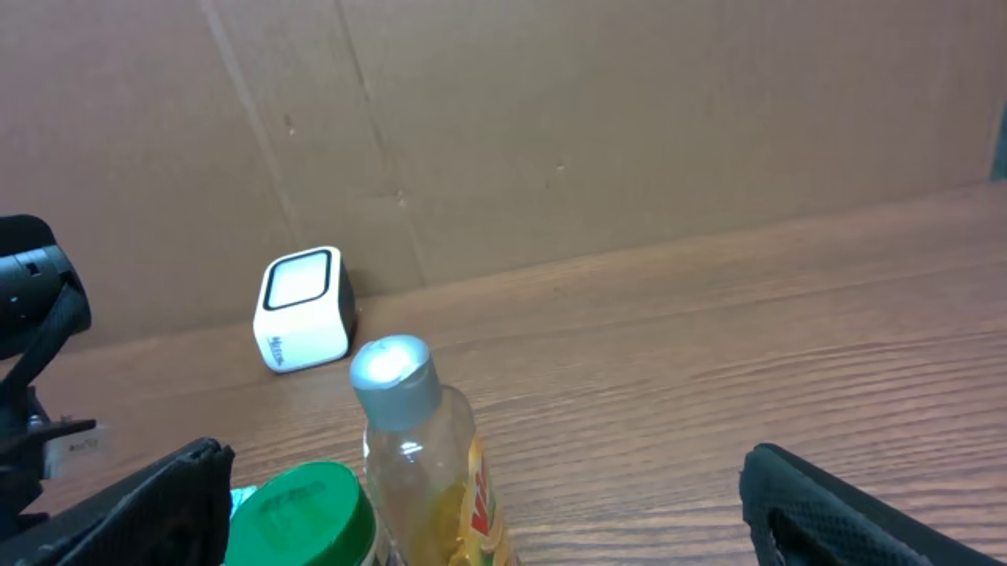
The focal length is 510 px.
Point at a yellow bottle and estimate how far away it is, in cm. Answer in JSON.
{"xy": [428, 469], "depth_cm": 19.3}
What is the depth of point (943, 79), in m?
0.52
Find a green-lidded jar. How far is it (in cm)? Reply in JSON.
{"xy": [306, 521], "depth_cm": 23.4}
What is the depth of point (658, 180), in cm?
58.4
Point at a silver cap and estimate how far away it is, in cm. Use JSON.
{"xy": [394, 374], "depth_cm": 18.3}
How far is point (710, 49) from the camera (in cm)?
52.1
